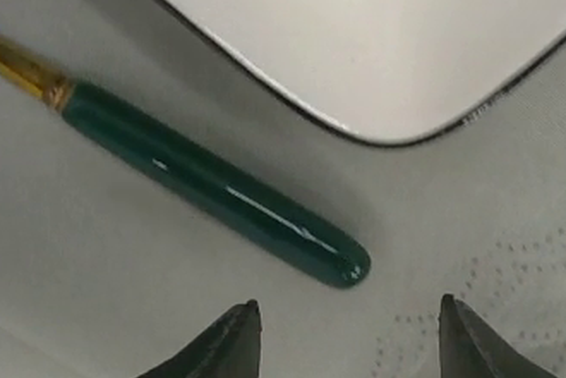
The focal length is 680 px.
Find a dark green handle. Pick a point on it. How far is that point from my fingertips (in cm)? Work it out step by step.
Where the fingertips would meet: at (346, 317), depth: about 14.9 cm
Dark green handle: at (244, 203), depth: about 16.0 cm
Ahead = object depth - fingertip depth = 16.0 - 14.9 = 1.1 cm
Right of the fingertips: about -2.4 cm
Down from the fingertips: about -2.5 cm
Distance = sqrt(ahead^2 + right^2 + down^2) = sqrt(1.1^2 + (-2.4)^2 + (-2.5)^2) = 3.6 cm
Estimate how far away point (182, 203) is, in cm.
16.5
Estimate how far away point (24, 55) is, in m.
0.144
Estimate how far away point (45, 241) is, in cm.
16.7
